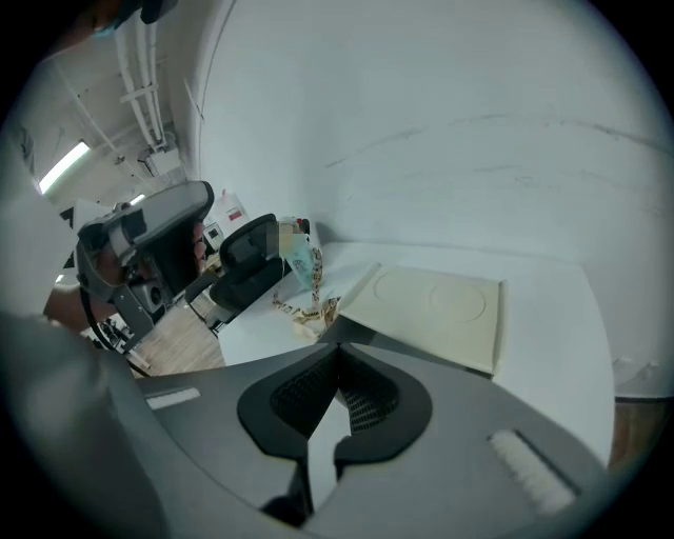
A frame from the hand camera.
Q: Say the depth of the lanyard. Roughly is fine. Don't use digits. (Use "N/A" if it's out of view.)
A: Thirty-eight centimetres
